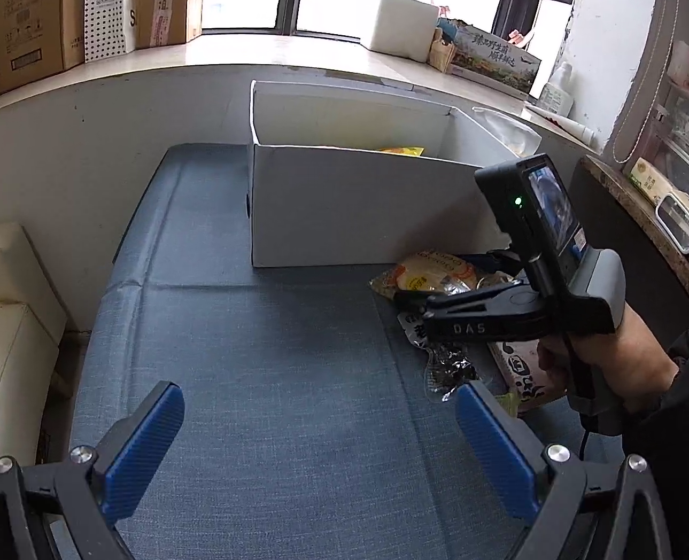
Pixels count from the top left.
Depth of the point at x=217, y=146 from the viewer? About 45 centimetres.
the depth at the point at x=292, y=188? About 24 centimetres.
Check which of the point at x=97, y=295 and the point at x=336, y=363 is farther from the camera. The point at x=97, y=295.
How far back from the lens is the point at x=139, y=536? About 12 centimetres.
What is the distance between the point at x=336, y=363 and the point at x=139, y=536, measured point to point? About 19 centimetres.
